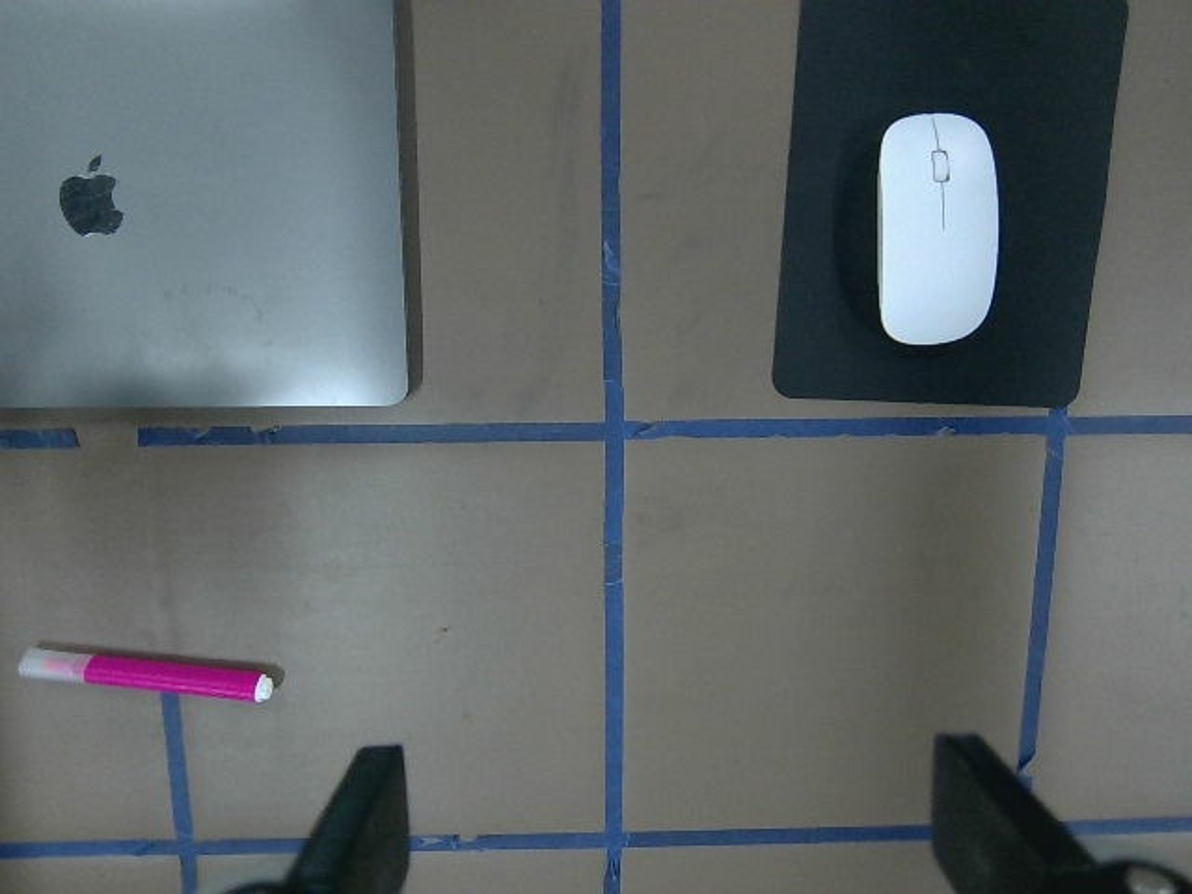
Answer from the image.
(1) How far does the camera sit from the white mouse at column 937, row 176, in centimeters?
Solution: 41.5 cm
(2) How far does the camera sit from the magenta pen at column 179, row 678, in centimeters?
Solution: 46.6 cm
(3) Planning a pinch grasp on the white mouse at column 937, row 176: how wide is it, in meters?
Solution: 0.059 m
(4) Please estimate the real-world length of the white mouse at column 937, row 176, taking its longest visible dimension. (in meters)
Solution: 0.111 m
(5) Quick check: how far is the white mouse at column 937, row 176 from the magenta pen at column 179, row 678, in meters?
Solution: 0.471 m
